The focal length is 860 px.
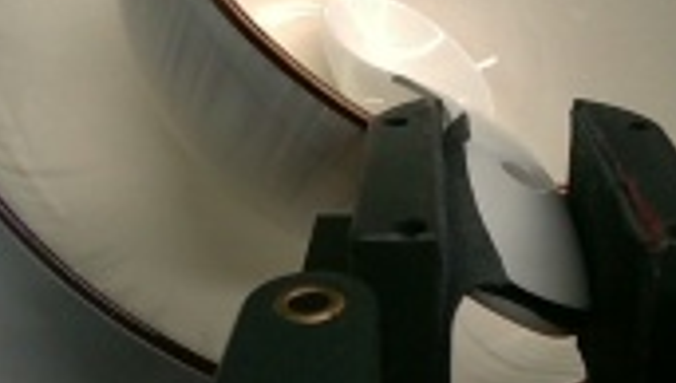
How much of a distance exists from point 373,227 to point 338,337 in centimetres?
1.5

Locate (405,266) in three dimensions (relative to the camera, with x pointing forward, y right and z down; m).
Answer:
(0.074, 0.006, 0.006)

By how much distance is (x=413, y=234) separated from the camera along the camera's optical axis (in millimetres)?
77

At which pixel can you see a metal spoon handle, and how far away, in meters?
[515, 234], 0.090 meters

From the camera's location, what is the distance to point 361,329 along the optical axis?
65 mm

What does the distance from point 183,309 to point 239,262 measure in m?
0.017

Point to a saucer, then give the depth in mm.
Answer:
[9, 33], 183 mm

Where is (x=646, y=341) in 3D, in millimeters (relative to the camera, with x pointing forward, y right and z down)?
(72, 26, 13)

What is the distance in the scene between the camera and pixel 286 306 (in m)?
0.069

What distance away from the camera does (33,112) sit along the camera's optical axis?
0.589 feet

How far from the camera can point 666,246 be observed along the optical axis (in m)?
0.070

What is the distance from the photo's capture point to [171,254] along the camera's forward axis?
0.584 ft

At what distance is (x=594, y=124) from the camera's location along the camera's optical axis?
0.093 meters

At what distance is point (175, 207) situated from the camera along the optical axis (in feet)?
0.604
